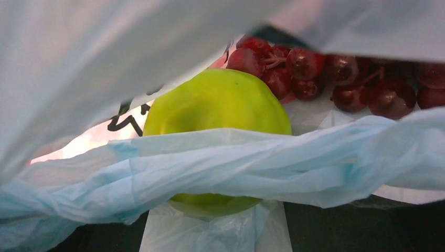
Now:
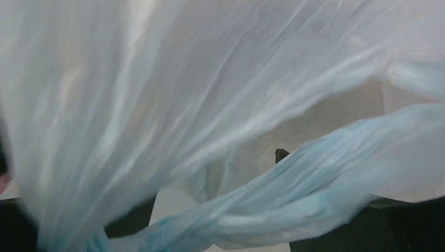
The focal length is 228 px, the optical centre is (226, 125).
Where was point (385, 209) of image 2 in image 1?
on the gripper
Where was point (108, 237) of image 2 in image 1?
on the gripper
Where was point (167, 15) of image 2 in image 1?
out of view
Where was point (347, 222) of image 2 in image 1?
on the gripper
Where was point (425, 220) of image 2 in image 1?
on the gripper
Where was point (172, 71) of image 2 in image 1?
hidden
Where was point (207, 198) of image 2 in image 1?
out of view
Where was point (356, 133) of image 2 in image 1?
out of view
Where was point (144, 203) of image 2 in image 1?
on the gripper
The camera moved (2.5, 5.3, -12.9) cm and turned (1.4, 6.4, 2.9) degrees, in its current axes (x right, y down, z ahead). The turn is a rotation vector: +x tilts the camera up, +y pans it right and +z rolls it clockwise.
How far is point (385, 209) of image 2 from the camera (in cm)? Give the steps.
In image 1: it moves with the camera, so can't triangulate
Depth by eye ~ 4.5 cm
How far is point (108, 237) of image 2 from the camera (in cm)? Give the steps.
In image 1: it moves with the camera, so can't triangulate
Depth by eye ~ 8.2 cm
